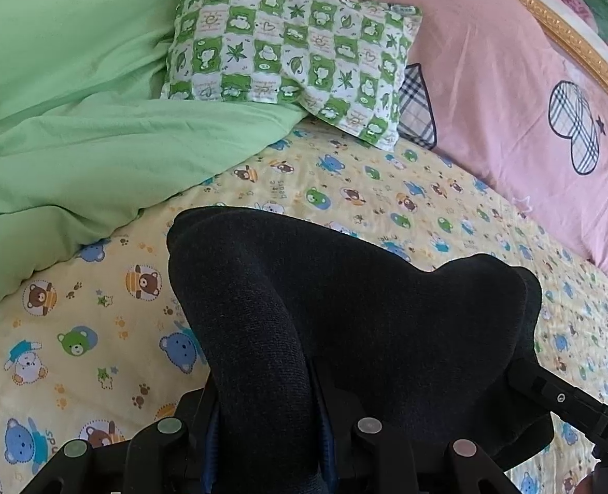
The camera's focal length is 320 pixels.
Input: Report the depth value at the surface at [414, 258]. [inches] No need to be exact. Number only.
Output: 14
Input: Report the depth value at the surface at [96, 202]. [inches] No need to be exact. Number only.
Output: 9
Input: Report the depth value at the surface at [418, 150]. [inches] No need to be exact. Number only.
Output: 20
